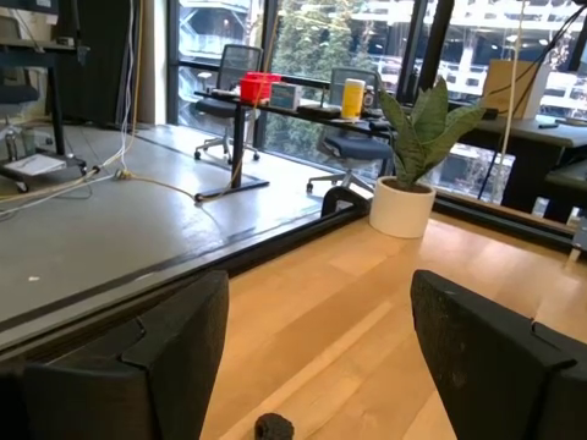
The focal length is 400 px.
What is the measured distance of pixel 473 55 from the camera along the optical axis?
290.2 cm

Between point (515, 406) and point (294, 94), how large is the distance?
7.799ft

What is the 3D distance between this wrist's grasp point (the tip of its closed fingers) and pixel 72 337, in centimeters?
29.8

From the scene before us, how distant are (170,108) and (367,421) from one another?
4662 millimetres

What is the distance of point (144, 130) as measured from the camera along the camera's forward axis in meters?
4.39

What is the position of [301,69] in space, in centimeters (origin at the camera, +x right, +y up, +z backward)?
(7.0, 138.1, -363.0)

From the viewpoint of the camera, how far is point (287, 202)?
293.5 centimetres

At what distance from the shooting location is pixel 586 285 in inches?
22.41

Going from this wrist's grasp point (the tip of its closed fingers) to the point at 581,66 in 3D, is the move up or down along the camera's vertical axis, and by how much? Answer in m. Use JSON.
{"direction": "up", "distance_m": 0.334}

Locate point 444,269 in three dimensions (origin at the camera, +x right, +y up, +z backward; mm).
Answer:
(211, -69, -557)

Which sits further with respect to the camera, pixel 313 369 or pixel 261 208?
pixel 261 208

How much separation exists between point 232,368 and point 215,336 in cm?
26.3

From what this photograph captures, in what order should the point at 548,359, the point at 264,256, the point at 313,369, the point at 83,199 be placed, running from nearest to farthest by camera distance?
the point at 548,359
the point at 313,369
the point at 264,256
the point at 83,199

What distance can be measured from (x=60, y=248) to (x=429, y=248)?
76.60 inches

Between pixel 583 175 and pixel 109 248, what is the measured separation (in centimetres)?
198.1

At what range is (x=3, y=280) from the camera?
5.478 ft

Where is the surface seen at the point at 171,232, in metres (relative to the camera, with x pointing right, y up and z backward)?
(-0.702, -0.074, -2.265)

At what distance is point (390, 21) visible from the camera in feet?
10.48

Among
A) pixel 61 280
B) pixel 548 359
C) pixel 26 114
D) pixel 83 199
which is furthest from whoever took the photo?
pixel 26 114

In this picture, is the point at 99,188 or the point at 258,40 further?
the point at 258,40

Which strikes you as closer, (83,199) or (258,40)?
(83,199)

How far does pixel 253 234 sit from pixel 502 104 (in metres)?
1.58

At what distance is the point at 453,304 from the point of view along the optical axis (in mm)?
84

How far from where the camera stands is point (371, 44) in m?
3.30

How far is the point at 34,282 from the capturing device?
5.534ft

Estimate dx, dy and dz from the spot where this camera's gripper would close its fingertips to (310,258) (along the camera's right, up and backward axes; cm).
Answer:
(1.4, -3.2, -42.8)

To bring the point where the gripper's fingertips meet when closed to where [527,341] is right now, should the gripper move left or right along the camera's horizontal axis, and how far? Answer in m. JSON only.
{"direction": "right", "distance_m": 0.032}
